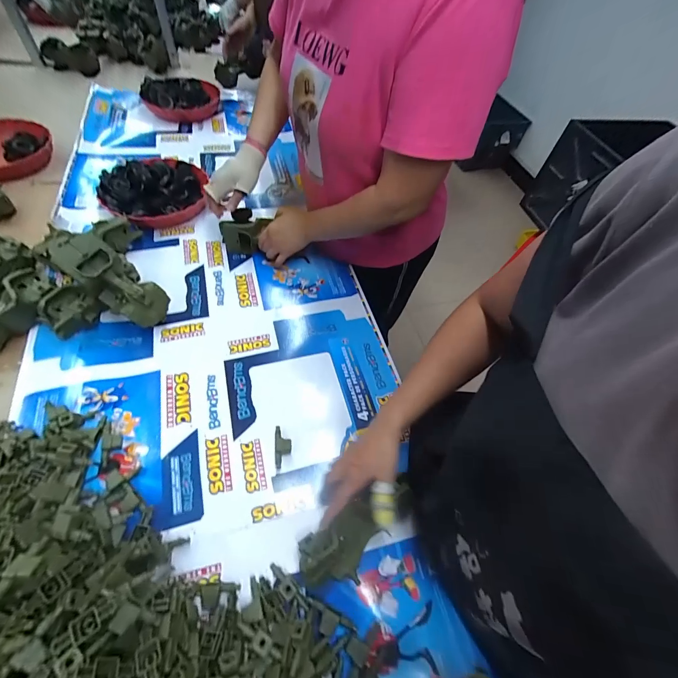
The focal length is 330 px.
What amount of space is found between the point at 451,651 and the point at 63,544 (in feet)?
1.553

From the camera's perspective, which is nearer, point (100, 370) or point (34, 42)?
point (100, 370)

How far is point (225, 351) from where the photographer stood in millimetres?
608

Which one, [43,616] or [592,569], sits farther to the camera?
[43,616]

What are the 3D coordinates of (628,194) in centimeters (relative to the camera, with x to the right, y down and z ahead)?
(16.1, -8.1, 18.4)

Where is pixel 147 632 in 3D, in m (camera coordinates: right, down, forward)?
(-0.197, 0.302, 0.340)

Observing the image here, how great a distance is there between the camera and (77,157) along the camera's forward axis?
83.6 centimetres

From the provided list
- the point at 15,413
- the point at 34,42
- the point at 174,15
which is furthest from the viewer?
the point at 174,15

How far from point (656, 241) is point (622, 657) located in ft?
0.689

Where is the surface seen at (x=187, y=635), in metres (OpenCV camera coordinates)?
(-0.160, 0.315, 0.350)

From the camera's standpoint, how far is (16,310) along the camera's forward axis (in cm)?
55.0

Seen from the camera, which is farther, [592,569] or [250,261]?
[250,261]

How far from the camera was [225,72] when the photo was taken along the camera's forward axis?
1.075 meters

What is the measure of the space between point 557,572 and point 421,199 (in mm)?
447

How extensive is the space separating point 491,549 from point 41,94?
1.574 m

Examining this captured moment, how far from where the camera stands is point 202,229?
76.3cm

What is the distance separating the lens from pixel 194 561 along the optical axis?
432 millimetres

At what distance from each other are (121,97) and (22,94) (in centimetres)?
28.1

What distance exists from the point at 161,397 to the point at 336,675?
1.461 ft

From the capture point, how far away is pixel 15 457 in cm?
43.8

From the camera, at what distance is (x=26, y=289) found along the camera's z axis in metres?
0.543

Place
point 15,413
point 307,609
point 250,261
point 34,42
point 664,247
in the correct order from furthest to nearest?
point 34,42
point 250,261
point 15,413
point 307,609
point 664,247

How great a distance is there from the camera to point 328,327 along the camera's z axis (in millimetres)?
666
